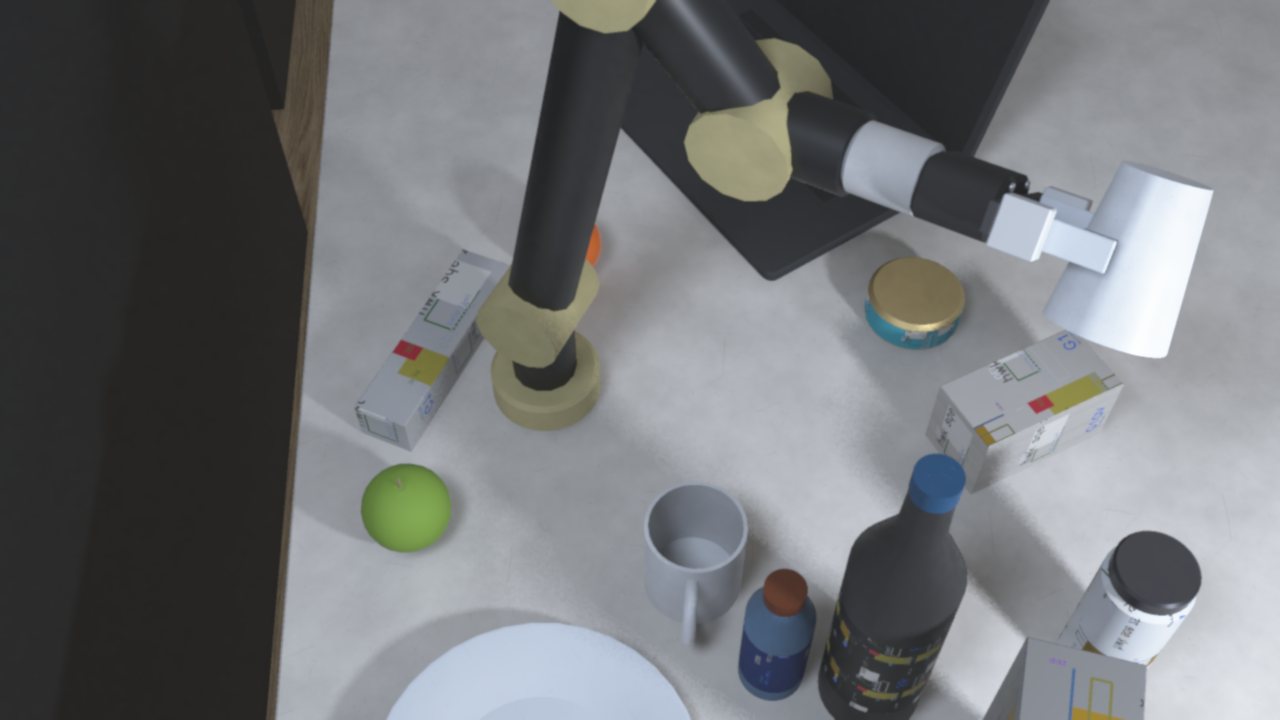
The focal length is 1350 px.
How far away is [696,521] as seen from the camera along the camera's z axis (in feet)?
3.470

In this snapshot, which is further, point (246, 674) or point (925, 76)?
point (246, 674)

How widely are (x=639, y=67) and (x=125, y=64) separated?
541 millimetres

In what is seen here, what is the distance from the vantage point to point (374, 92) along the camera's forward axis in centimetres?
139.2

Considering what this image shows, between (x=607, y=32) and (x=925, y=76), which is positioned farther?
(x=925, y=76)

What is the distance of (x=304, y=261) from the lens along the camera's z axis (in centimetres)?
229.5

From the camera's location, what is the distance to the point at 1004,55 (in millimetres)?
1224

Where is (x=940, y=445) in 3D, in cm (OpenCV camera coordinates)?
(25.0, 7.1, 112.2)

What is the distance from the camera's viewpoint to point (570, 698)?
3.276 feet

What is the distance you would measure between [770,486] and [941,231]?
33.2 centimetres

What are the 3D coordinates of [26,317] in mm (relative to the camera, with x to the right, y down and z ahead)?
(-508, -35, 1115)

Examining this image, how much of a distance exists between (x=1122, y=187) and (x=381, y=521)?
1.935ft

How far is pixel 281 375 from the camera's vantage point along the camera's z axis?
2.058 meters

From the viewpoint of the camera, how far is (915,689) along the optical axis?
3.059 feet

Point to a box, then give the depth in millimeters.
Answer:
(1023, 408), 1069 millimeters

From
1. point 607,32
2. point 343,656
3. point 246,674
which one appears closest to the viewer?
point 607,32

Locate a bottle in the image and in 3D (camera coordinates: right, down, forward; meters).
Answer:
(896, 601), at (0.158, 0.149, 0.830)

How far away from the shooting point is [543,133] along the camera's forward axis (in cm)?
87.7

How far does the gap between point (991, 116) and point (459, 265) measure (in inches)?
20.25
